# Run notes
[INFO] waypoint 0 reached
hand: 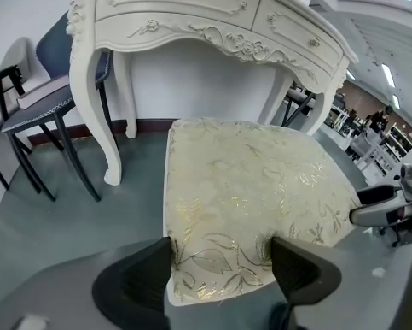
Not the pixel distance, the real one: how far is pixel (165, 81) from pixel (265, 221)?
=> Around 827 mm, point to point.
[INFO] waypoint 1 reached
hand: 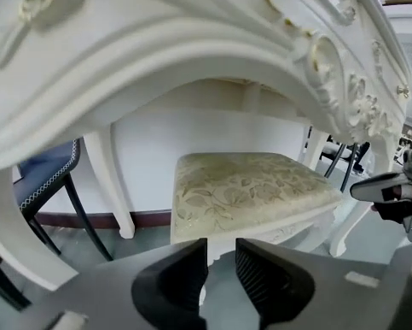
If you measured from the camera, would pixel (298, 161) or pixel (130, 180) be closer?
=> Pixel (130, 180), by the look of it.
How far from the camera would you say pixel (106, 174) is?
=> 370 mm, roughly.
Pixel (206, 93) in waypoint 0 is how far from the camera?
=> 761 mm from the camera.
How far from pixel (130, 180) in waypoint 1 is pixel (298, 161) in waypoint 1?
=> Best guess: 843 mm.
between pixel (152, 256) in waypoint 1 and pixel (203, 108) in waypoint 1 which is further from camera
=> Pixel (203, 108) in waypoint 1, I'd say.
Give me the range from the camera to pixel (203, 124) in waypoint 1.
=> Pixel (203, 124) in waypoint 1 sits about 463 mm away.
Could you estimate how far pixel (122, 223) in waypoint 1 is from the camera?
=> About 453 mm.
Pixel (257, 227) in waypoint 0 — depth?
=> Roughly 79 mm from the viewpoint.
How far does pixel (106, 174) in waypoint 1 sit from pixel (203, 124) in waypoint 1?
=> I get 367 mm.
